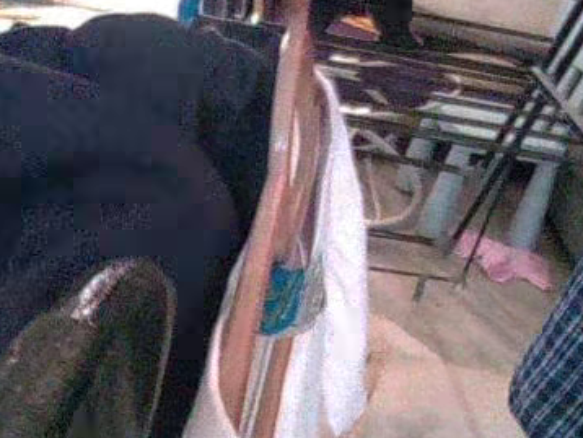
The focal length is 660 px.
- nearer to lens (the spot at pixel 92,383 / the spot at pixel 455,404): the spot at pixel 92,383
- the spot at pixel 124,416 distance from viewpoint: 8cm
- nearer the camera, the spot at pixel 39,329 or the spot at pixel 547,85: the spot at pixel 39,329
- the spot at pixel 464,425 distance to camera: 110cm
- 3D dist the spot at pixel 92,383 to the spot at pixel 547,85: 115cm
